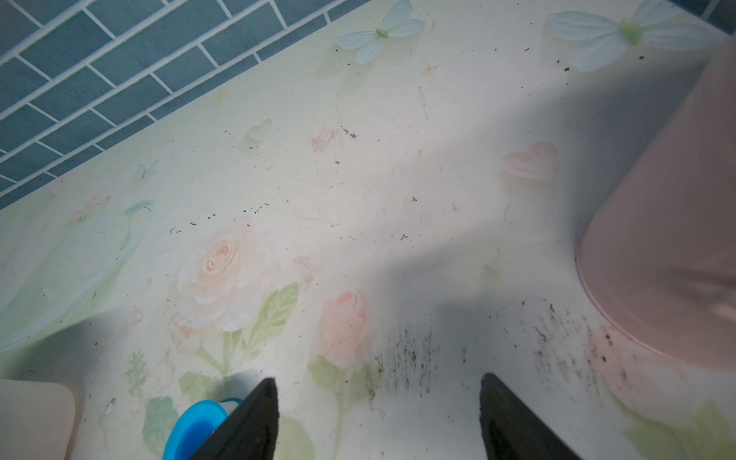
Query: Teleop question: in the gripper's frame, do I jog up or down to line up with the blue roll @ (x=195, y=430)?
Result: down
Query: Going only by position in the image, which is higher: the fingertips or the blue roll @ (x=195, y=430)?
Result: the fingertips
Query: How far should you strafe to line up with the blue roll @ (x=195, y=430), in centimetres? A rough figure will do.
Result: left by 12 centimetres
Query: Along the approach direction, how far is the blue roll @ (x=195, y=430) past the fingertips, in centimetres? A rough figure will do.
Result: 4 centimetres
